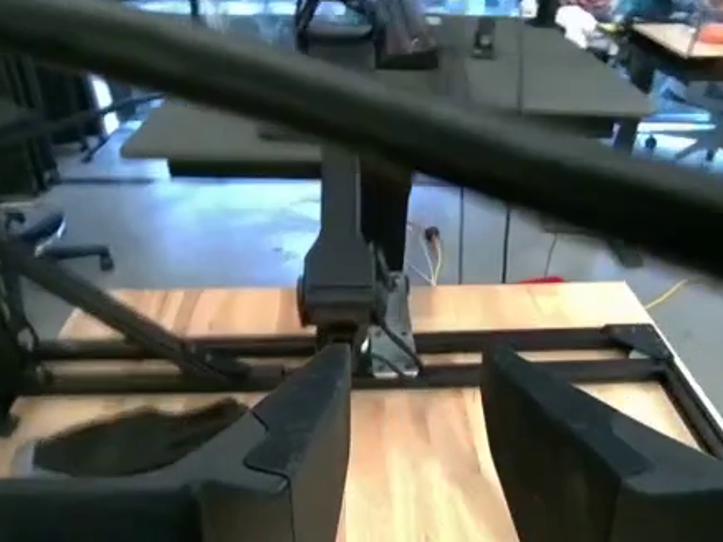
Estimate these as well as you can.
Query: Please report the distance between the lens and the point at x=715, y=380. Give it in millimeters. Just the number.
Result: 1641
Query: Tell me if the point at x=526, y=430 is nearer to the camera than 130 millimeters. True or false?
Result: True.
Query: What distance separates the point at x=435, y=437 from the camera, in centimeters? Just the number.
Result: 54.4
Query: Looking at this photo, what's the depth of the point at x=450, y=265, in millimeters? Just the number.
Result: 2127
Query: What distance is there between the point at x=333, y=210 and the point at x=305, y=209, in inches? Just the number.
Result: 75.7
